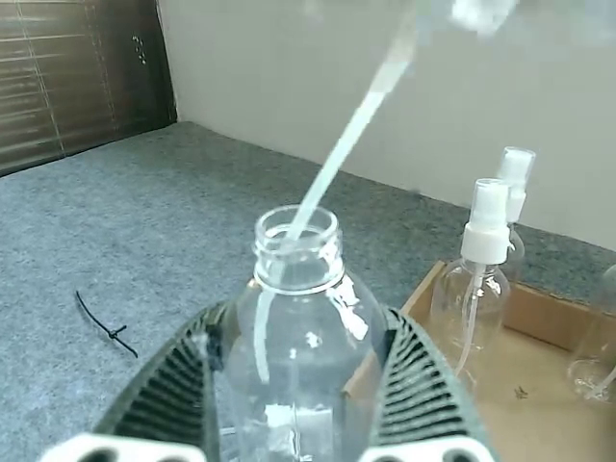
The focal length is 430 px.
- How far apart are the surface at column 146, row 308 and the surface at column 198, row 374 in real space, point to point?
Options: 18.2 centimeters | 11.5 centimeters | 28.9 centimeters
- 28.9 centimeters
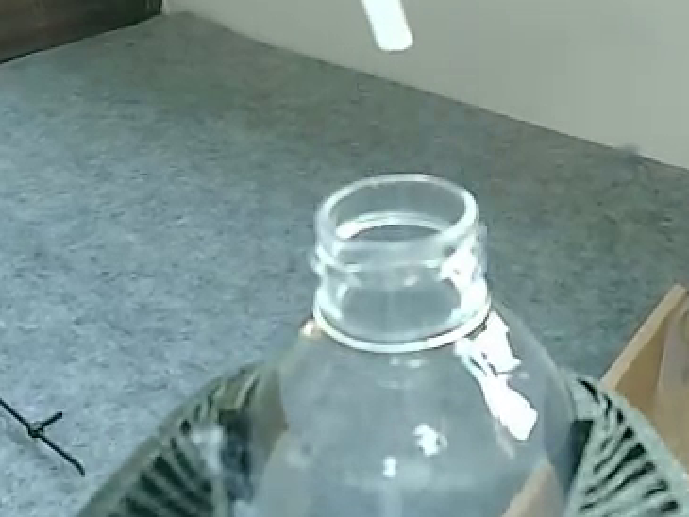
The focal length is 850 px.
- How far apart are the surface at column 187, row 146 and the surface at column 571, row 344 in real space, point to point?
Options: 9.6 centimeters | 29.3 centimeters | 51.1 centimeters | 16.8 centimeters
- 29.3 centimeters
